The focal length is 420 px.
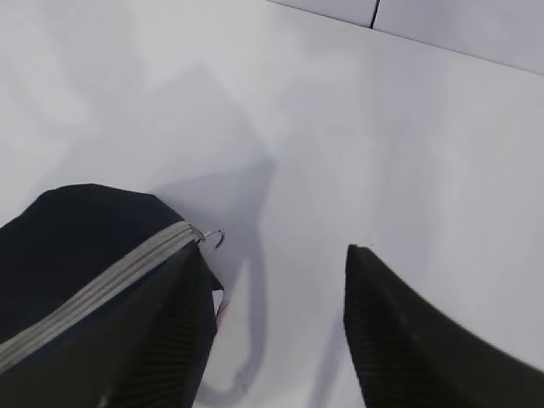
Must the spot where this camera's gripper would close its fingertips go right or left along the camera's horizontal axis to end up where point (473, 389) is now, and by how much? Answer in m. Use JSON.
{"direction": "right", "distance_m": 0.029}

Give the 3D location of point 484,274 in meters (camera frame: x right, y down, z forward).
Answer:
(0.187, 0.077, 0.374)

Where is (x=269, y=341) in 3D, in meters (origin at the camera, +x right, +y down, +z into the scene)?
(-0.004, 0.138, 0.377)

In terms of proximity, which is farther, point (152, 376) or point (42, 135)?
point (42, 135)

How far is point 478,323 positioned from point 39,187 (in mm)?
440

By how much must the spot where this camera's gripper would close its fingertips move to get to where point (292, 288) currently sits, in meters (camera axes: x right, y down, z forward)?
(0.019, 0.067, 0.265)

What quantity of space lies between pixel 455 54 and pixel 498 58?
4.0 cm

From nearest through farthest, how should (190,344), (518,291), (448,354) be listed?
(448,354) → (190,344) → (518,291)

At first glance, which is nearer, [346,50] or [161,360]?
[161,360]

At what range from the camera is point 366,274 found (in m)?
0.099

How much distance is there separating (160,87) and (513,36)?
349 mm

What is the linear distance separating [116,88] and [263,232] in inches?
8.87

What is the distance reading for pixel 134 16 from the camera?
0.473 metres

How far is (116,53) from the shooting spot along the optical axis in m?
0.463

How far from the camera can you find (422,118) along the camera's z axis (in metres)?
0.413

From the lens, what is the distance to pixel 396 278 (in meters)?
0.099

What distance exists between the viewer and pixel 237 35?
45.5 centimetres

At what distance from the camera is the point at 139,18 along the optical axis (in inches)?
18.59

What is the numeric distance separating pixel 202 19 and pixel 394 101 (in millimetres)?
228

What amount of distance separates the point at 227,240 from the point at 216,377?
12.2 centimetres

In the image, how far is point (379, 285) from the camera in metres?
0.094

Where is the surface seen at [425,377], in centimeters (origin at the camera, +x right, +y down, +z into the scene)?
(2.3, 2.9, 6.5)

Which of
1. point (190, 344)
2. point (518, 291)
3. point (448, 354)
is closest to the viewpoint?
point (448, 354)

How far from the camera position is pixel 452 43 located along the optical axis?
16.45 inches

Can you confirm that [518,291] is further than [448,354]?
Yes

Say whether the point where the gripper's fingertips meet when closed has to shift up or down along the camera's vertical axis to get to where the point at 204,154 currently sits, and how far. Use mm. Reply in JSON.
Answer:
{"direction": "up", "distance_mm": 60}

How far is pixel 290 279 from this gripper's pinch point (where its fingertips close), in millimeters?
274
